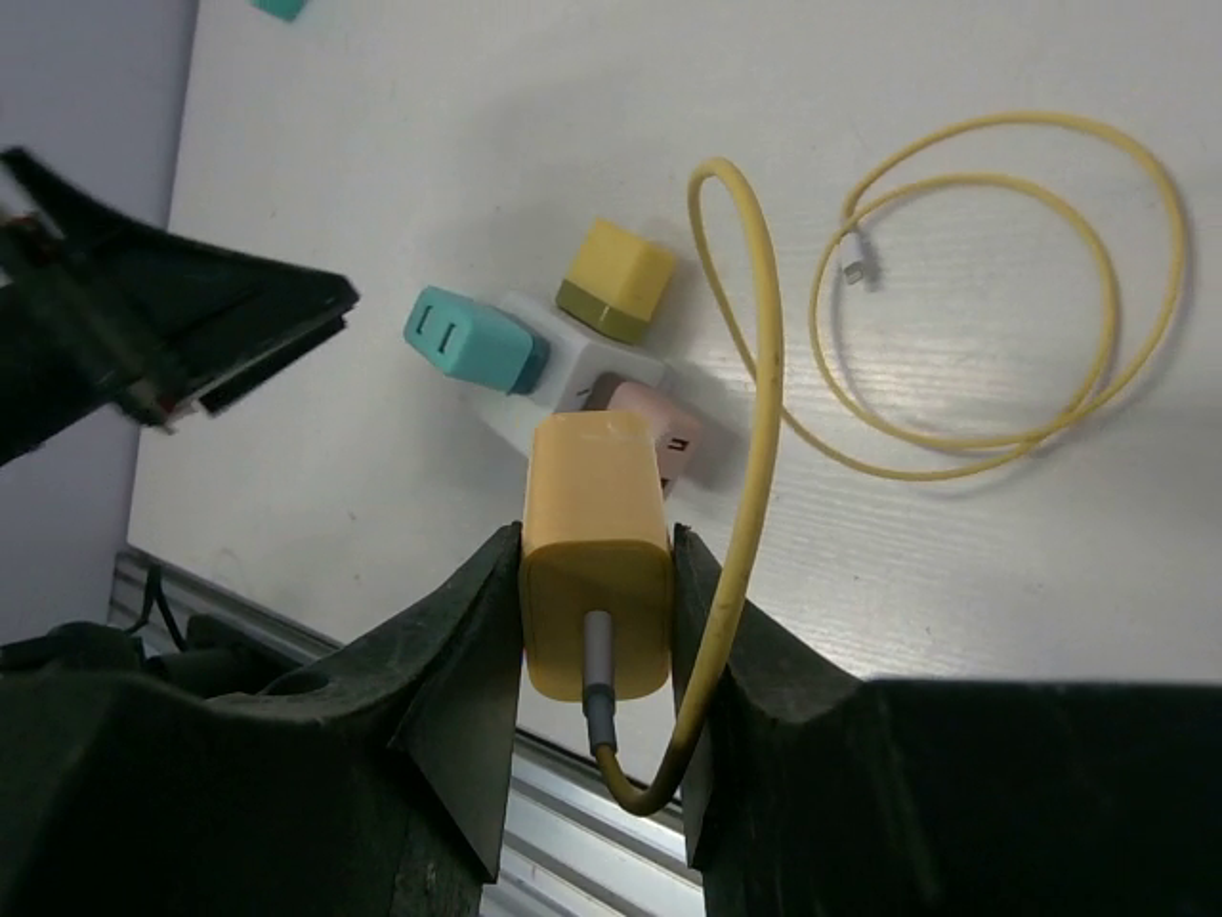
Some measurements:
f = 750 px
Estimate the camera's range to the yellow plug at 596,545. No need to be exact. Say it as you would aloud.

Five inches

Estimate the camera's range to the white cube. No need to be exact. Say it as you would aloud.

Twelve inches

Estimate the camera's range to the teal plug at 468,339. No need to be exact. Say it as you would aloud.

Eleven inches

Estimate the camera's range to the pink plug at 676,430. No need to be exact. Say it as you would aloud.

Thirteen inches

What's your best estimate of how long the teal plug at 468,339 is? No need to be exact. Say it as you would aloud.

Two inches

